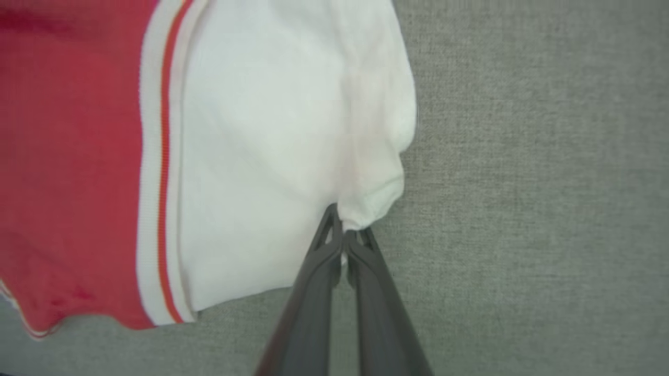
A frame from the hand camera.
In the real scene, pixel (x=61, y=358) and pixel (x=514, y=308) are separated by 23.3 cm, point to point.
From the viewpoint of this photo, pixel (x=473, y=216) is 11.2 cm away.
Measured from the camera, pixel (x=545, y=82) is 10.6 cm away.
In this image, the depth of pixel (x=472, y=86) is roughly 10.9 cm.
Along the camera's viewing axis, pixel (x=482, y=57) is 10.9 cm out.
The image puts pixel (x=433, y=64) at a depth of 11.0 cm.
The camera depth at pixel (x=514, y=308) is 11.3 cm.
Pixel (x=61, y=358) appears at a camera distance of 12.9 cm.
